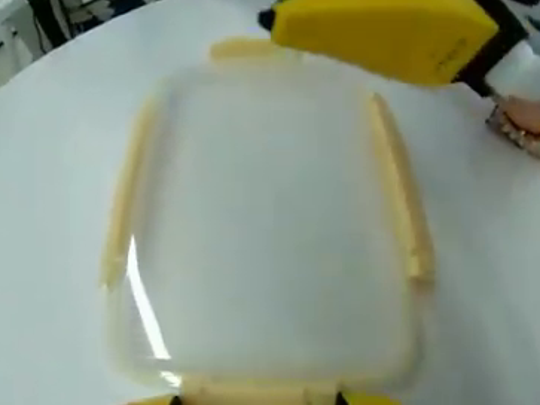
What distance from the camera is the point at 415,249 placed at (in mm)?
141

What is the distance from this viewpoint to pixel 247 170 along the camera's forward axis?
0.562 ft

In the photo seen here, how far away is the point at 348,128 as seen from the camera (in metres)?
0.184

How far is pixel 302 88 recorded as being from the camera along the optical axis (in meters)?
0.205

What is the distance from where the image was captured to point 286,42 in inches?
2.10

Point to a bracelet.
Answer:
(537, 128)

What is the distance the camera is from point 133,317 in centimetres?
13.3

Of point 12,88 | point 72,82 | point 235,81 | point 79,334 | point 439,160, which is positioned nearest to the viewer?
point 79,334

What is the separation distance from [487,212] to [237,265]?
0.474ft

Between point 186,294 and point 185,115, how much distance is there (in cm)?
12.0

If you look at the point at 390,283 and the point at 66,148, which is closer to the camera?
the point at 390,283

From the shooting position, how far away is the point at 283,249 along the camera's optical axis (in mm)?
146

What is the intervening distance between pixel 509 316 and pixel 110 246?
0.712 feet

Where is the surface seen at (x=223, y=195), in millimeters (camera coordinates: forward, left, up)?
(164, 24, 4)

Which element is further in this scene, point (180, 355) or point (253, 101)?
point (253, 101)

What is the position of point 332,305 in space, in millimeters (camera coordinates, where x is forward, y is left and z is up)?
(131, -28, -45)

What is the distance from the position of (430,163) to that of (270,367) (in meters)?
0.143

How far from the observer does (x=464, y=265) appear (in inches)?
5.35

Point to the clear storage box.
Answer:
(271, 240)
